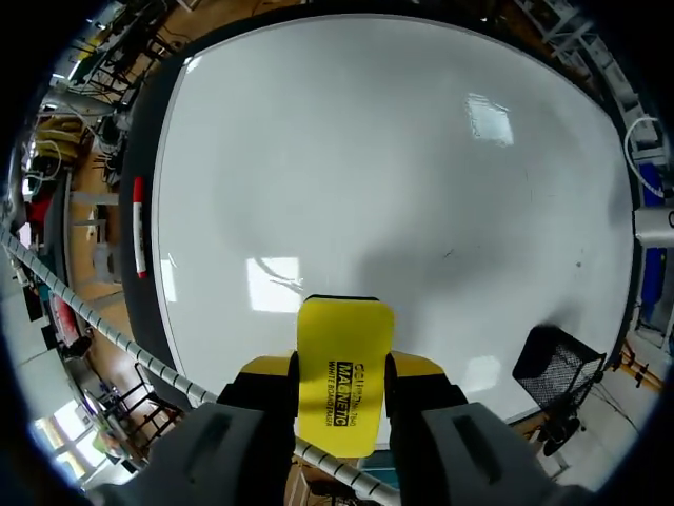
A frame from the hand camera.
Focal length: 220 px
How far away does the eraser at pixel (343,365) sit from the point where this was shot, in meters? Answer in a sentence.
The z-distance from the camera to the eraser at pixel (343,365) is 0.10 meters.
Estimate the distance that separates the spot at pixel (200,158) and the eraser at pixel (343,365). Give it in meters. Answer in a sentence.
As the crow flies, the spot at pixel (200,158) to the eraser at pixel (343,365) is 0.25 meters.
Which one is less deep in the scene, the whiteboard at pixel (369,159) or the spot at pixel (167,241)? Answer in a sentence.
In the depth comparison of the whiteboard at pixel (369,159) and the spot at pixel (167,241), the closer one is the whiteboard at pixel (369,159).
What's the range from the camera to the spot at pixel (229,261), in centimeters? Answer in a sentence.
In camera coordinates, the spot at pixel (229,261) has a depth of 20 centimeters.
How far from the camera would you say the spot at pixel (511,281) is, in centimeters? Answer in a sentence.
The camera is separated from the spot at pixel (511,281) by 18 centimeters.
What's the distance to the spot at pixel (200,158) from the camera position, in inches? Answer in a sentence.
The camera sees the spot at pixel (200,158) at a depth of 8 inches.
